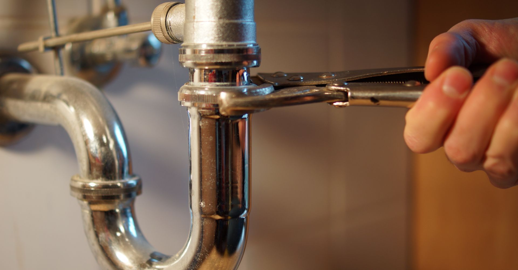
- Range to the thin metal rod at (84, 36) (millimetres)? Roughly is fine. Say it as you would aloud.
- Four hundred seventy-nine millimetres.
- What is the longest dimension of the knurled nut at (105, 188) (millimetres)? Roughly is fine. Say it as you would aloud.
- Forty-five millimetres.
- Longest side of the thin metal rod at (84, 36) — how long (millimetres)? Roughly is fine. Say it as you would aloud.
- Ninety-one millimetres.
- Give the depth of the knurled nut at (105, 188) relative to the camera. [millimetres] Roughly is fine. Say it as you would aloud.
- Four hundred forty-seven millimetres.
